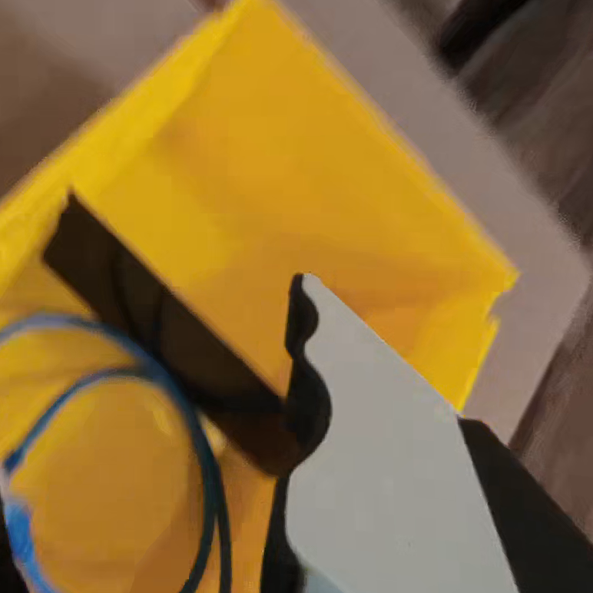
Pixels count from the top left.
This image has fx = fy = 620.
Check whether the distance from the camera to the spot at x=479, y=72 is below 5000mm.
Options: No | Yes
Yes
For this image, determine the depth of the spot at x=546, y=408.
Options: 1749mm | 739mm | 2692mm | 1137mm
1749mm
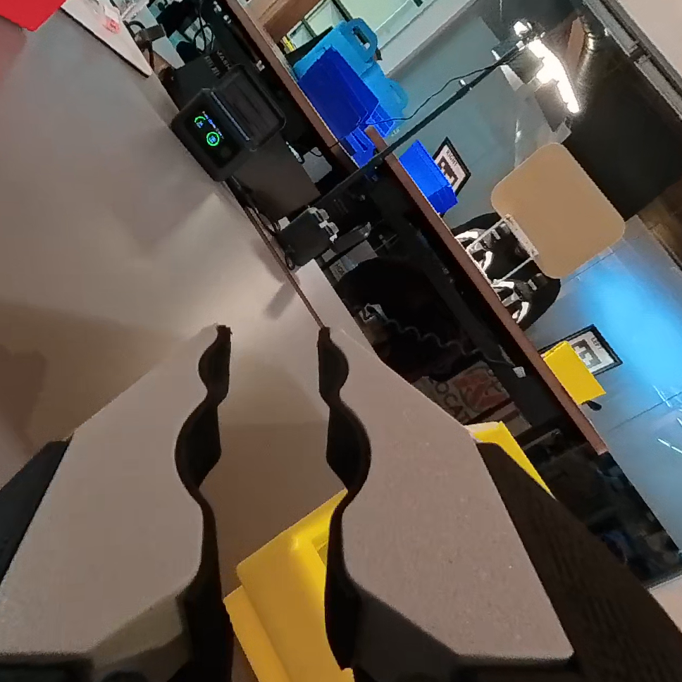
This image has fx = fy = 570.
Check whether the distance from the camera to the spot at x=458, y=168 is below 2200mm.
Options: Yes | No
No
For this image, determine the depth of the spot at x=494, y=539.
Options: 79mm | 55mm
79mm
